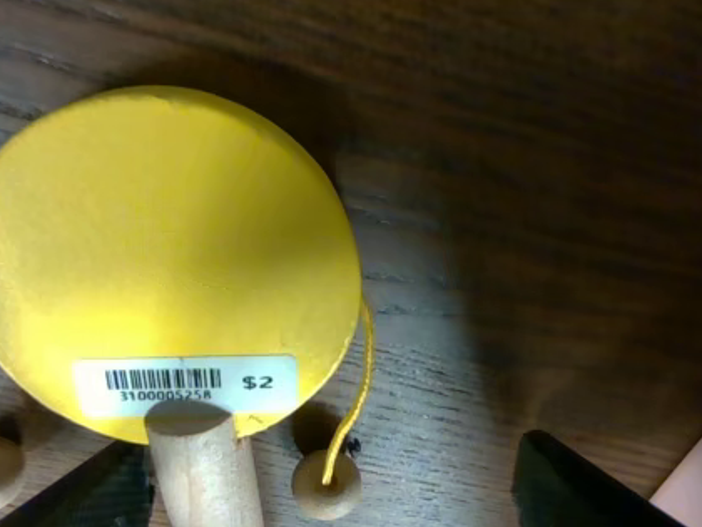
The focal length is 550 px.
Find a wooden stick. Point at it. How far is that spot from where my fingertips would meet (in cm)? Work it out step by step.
Where the fingertips would meet: pixel (332, 462), depth ≈ 9.5 cm
Wooden stick: pixel (204, 460), depth ≈ 7.4 cm
Forward = object depth − fingertip depth = 7.4 − 9.5 = -2.1 cm
Right of the fingertips ≈ -1.7 cm
Down from the fingertips ≈ -0.8 cm
Straight-line distance = √(forward² + right² + down²) = √((-2.1)² + (-1.7)² + (-0.8)²) = 2.8 cm
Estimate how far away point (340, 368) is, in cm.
8.9
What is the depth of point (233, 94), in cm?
6.6
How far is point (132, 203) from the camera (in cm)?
6.2
